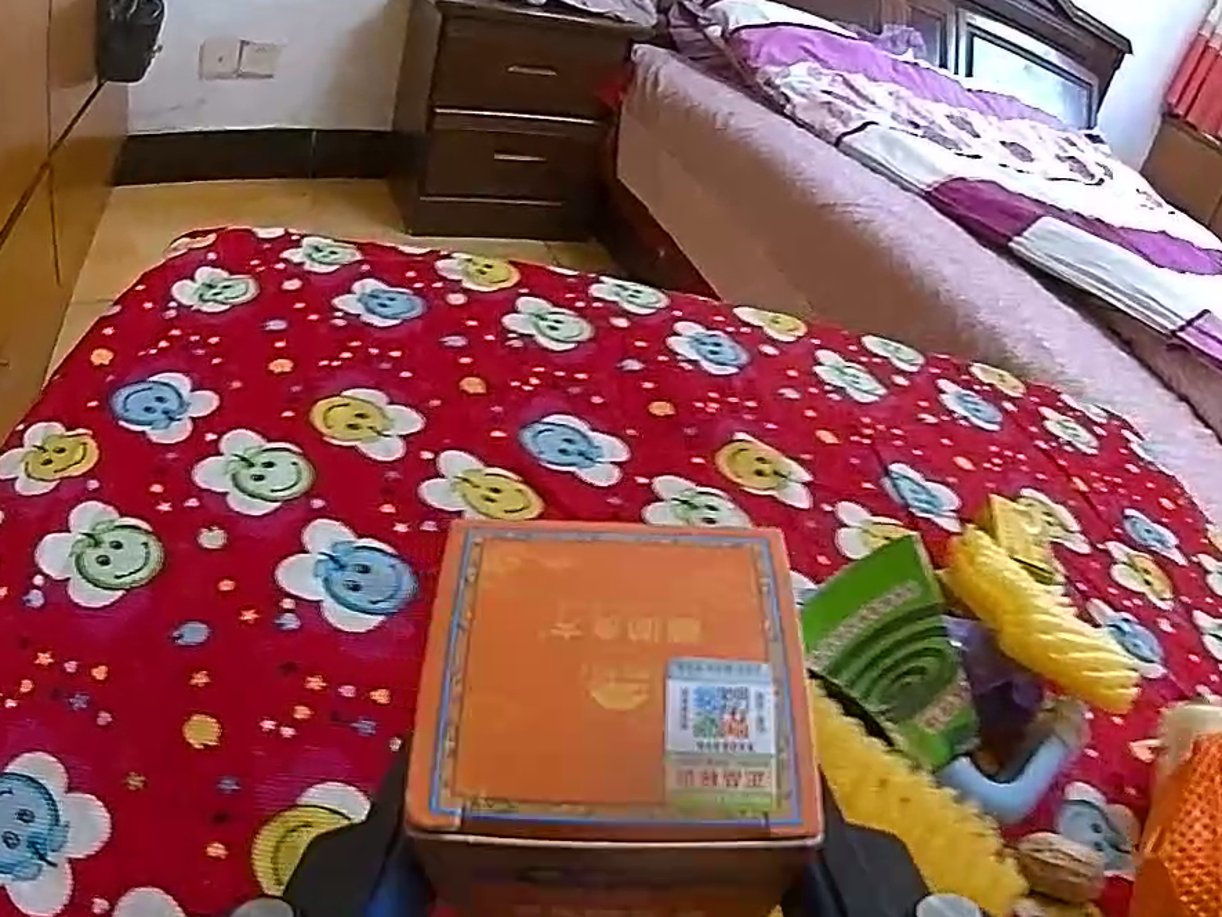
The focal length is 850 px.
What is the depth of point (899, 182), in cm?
120.4
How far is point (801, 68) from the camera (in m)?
1.431
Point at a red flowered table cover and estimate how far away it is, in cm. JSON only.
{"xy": [155, 663], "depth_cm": 19.1}
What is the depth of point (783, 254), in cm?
120.6
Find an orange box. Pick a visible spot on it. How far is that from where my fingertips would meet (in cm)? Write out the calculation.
Where the fingertips would meet: pixel (615, 761), depth ≈ 13.1 cm
Orange box: pixel (615, 769), depth ≈ 8.6 cm
Ahead = object depth - fingertip depth = 8.6 - 13.1 = -4.5 cm
Right of the fingertips ≈ 0.0 cm
Down from the fingertips ≈ -1.1 cm
Total distance = √(ahead² + right² + down²) = √((-4.5)² + 0.0² + (-1.1)²) = 4.6 cm
